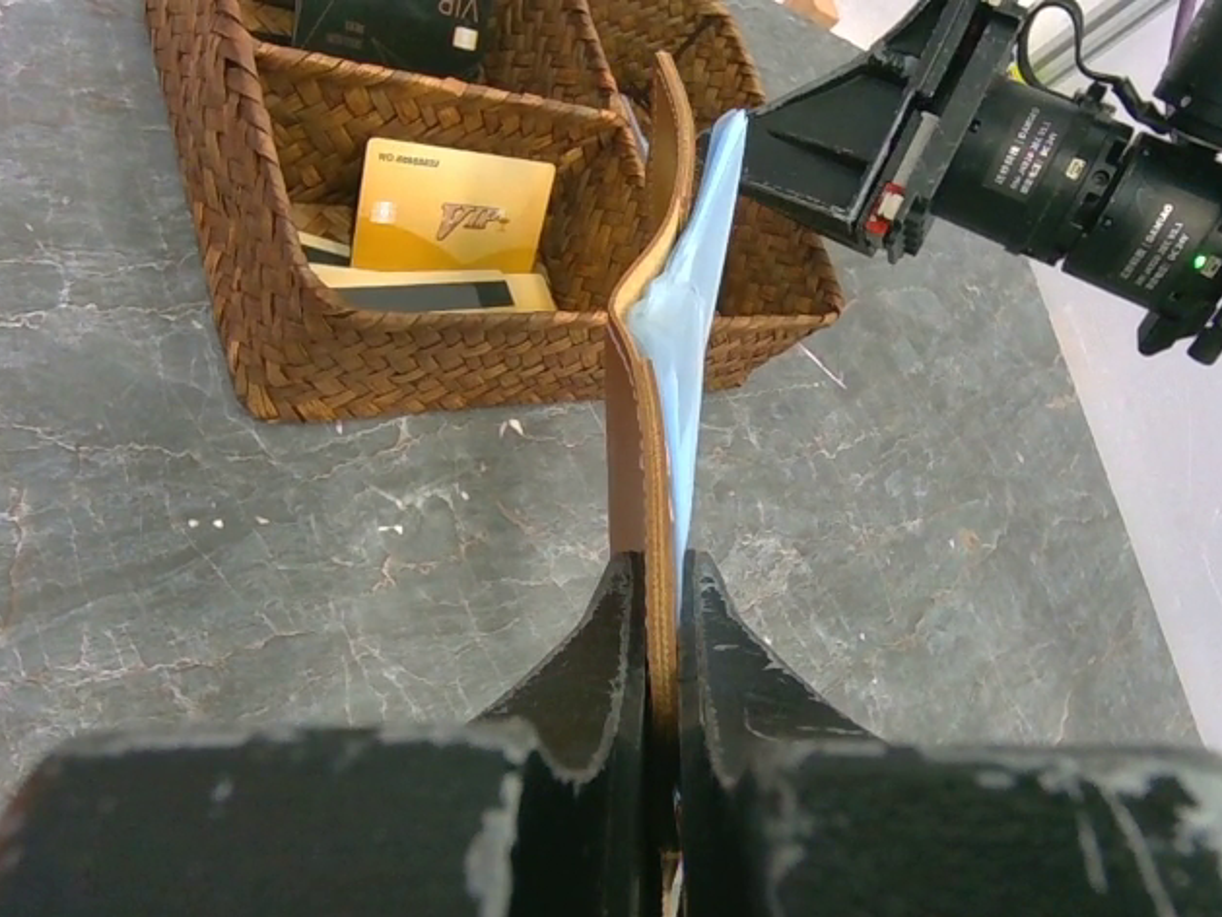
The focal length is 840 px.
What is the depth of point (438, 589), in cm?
31.2
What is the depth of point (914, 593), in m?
0.496
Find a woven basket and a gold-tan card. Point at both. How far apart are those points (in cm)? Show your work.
Woven basket: at (535, 115), depth ≈ 32.8 cm
Gold-tan card: at (455, 204), depth ≈ 34.1 cm
Difference in the image plane ≈ 4.7 cm
Depth difference = 34.1 − 32.8 = 1.3 cm
Total distance = √(difference in the image plane² + depth difference²) = √(4.7² + 1.3²) = 4.9 cm
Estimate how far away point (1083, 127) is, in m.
0.300
